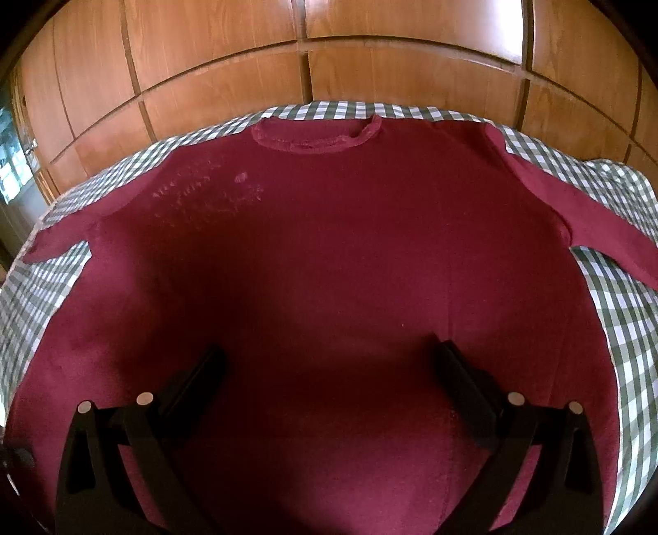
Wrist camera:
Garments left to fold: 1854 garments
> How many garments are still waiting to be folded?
There are 1854 garments left to fold.
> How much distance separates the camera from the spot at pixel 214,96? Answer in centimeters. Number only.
37.7
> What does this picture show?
A maroon long-sleeved top is spread out on a checkered cloth, with two black gripper parts reaching in from the bottom and wooden paneling behind.
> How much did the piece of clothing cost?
The photo can't tell.
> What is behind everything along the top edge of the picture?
Brown wooden paneling
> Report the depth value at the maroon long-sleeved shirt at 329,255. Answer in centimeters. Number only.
13.7
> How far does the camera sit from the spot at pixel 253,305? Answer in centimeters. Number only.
12.6
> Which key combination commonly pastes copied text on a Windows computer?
Ctrl+V
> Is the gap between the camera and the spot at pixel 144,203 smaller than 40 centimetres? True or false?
True
